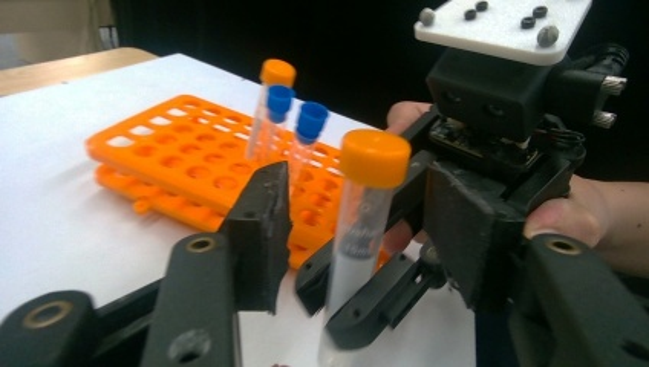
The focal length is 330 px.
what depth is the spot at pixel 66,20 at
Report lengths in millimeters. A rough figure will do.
1431 mm.
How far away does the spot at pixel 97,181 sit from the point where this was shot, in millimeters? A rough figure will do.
256 mm.
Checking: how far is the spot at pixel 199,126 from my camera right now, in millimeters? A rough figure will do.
295 mm.
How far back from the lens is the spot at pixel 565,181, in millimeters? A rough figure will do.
147 mm.
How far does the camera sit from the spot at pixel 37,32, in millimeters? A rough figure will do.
1368 mm.
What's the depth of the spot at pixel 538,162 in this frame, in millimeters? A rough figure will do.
147 mm.
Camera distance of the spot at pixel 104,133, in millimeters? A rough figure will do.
253 mm.
